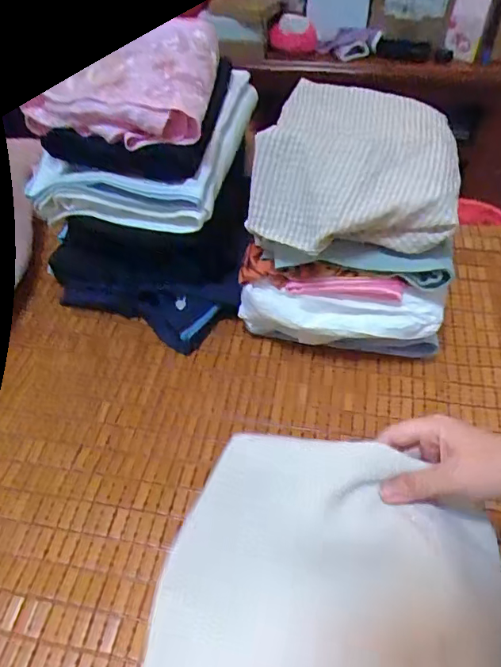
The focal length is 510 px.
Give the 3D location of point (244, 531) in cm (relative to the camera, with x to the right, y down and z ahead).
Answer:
(-0.4, 13.9, 35.7)

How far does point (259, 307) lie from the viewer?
2.002 ft

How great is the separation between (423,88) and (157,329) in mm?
973

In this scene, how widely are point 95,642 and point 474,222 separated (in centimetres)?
78.4

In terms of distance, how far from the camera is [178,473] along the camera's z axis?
0.553 metres

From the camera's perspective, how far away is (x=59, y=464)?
1.864 feet

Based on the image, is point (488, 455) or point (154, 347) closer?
point (488, 455)

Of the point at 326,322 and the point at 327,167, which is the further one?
the point at 326,322

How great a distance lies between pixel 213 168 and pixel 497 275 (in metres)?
0.449

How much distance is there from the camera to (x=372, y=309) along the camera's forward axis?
580 mm

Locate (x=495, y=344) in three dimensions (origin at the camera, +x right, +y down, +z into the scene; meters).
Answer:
(0.321, 0.014, 0.665)

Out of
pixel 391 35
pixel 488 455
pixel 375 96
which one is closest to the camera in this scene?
pixel 488 455

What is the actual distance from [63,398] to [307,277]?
336mm

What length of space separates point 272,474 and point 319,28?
1.034m

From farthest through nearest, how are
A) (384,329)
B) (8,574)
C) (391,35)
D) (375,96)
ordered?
(391,35), (375,96), (384,329), (8,574)

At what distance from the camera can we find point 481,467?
0.360 m

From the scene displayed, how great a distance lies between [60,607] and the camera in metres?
0.473

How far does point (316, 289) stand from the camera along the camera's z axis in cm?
58.6

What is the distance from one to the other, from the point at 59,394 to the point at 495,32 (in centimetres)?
144.7

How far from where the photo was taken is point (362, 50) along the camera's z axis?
108.0 centimetres

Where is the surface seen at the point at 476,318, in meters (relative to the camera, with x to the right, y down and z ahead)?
(0.310, -0.021, 0.694)

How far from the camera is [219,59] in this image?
0.671 metres

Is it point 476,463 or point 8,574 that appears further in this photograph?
point 8,574
